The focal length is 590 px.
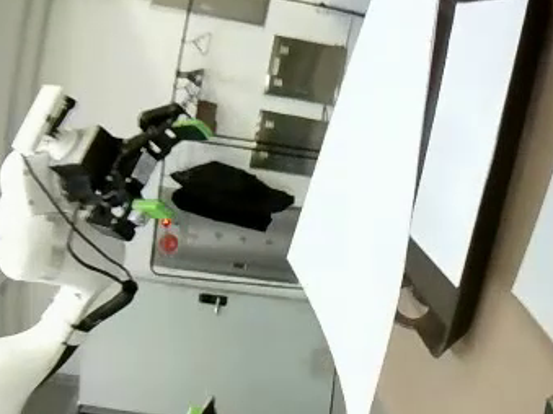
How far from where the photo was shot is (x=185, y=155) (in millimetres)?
4566

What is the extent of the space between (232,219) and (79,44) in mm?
1800

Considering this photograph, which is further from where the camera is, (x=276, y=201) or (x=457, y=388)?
(x=276, y=201)

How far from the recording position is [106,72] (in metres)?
4.304

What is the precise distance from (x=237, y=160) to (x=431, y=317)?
4028mm

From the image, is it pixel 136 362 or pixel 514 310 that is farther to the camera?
pixel 136 362

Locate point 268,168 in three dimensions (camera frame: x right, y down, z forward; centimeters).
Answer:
(-6.8, -30.0, 462.3)

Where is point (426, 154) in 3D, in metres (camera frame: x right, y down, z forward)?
(0.184, -0.067, 0.709)

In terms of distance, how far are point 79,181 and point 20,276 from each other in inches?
6.46

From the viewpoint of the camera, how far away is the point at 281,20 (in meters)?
4.290

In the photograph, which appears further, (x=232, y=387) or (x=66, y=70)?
(x=232, y=387)

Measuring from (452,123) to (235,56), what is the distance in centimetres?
388.9

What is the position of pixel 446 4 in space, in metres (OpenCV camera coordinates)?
(0.211, -0.265, 0.708)

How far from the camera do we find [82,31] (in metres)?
4.215

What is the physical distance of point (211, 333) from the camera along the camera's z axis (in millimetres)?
4965

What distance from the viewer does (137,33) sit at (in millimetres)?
4241

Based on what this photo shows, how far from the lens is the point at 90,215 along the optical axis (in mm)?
629

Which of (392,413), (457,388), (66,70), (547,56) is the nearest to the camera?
(547,56)

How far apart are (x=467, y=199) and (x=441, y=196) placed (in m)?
0.074

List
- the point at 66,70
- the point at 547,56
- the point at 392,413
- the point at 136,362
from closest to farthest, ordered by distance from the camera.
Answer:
the point at 547,56
the point at 392,413
the point at 66,70
the point at 136,362

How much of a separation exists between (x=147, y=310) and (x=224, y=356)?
0.768m

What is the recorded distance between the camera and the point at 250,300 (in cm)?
494.4

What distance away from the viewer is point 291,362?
5017mm
